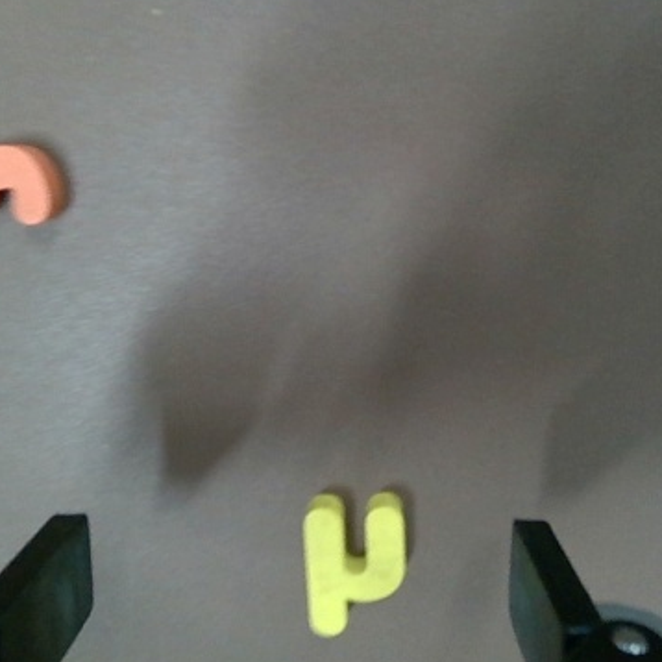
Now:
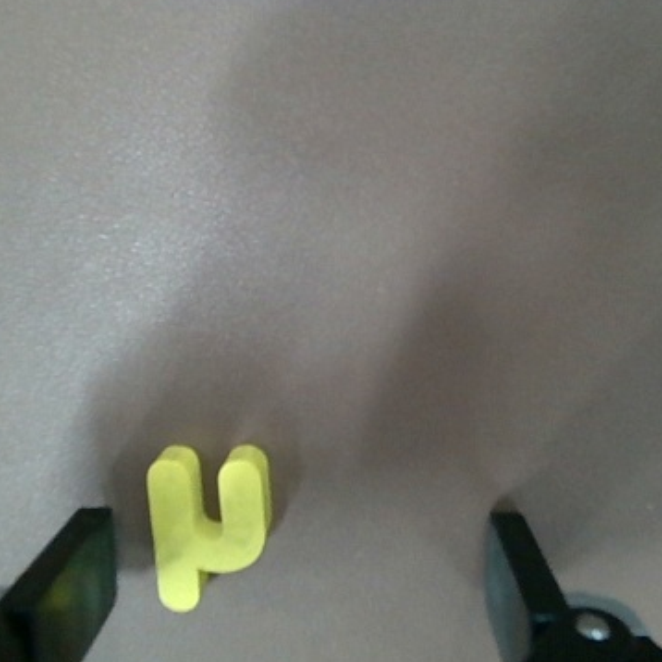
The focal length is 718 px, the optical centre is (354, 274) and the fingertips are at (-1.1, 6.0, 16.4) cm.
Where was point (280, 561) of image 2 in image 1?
[413, 589]
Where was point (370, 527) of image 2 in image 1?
[489, 558]
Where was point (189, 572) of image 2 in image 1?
[338, 602]
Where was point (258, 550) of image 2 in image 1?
[399, 581]
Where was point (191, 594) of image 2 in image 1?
[338, 621]
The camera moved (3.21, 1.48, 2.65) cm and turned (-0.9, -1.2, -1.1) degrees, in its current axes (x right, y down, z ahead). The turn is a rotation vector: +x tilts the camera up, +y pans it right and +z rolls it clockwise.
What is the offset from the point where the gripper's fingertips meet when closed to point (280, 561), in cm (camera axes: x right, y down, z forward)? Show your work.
In image 1: (413, 589)
Lens distortion: small
Corrected for the turn = (413, 589) rotated by (0.9, 1.2, 1.1) degrees = (422, 577)
Shift in x = 422 − 280 = 142 px
Pixels from centre = 422 − 354 = 68 px
Depth = (focal length × move right − pixels from centre × move ahead) / shift = (718 × 3.21 − 68 × 2.65) / 142 = (2304.78 − 180.2) / 142 = 2124.58 / 142 = 15.0 cm
Right of the camera = (x − centre x) × depth / focal length = (280 − 354) × 15.0 / 718 = -1.5 cm
Down from the camera = (y − centre y) × depth / focal length = (561 − 274) × 15.0 / 718 = 6.0 cm
From the fingertips = (right, down, depth) − fingertips = (-1.5, 6.0, 15.0) − (-1.1, 6.0, 16.4) = (-0.4, 0.0, -1.4) cm
Is that point where the fingertips would close? yes
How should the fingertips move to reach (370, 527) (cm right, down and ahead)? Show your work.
In image 1: (489, 558)
Lens distortion: small
Corrected for the turn = (489, 558) rotated by (0.9, 1.2, 1.1) degrees = (498, 549)
Shift in x = 498 − 370 = 128 px
Pixels from centre = 498 − 354 = 144 px
Depth = (focal length × move right − pixels from centre × move ahead) / shift = (718 × 3.21 − 144 × 2.65) / 128 = (2304.78 − 381.6) / 128 = 1923.18 / 128 = 15.0 cm
Right of the camera = (x − centre x) × depth / focal length = (370 − 354) × 15.0 / 718 = 0.3 cm
Down from the camera = (y − centre y) × depth / focal length = (527 − 274) × 15.0 / 718 = 5.3 cm
From the fingertips = (right, down, depth) − fingertips = (0.3, 5.3, 15.0) − (-1.1, 6.0, 16.4) = (1.4, -0.7, -1.4) cm
Is that point where the fingertips would close? yes
